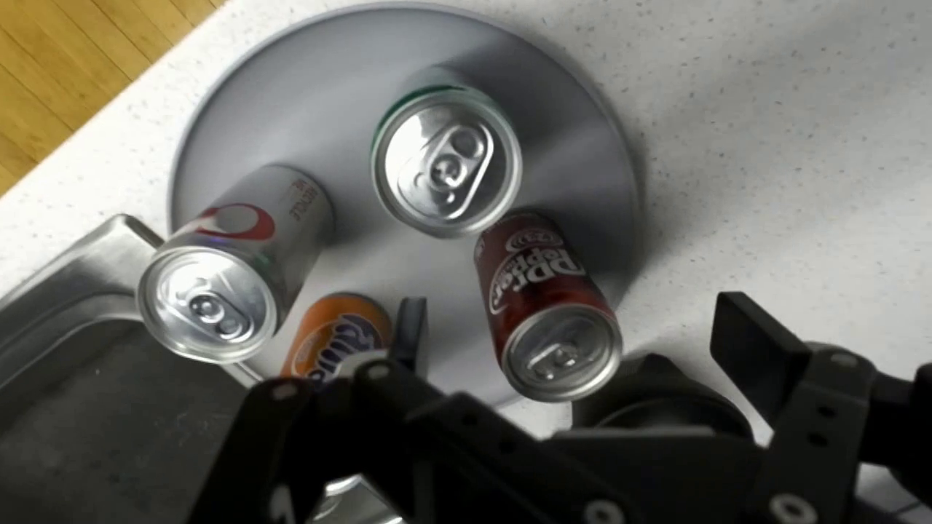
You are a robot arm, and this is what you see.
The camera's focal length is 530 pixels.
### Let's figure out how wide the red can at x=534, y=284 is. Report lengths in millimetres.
About 52 millimetres across.

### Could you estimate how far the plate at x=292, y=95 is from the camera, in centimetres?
About 27.2 centimetres from the camera.

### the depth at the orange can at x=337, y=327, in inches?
Maybe 11.6 inches.

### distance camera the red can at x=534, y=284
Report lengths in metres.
0.236 metres, roughly.

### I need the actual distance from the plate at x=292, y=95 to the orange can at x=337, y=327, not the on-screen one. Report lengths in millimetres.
Best guess: 125 millimetres.

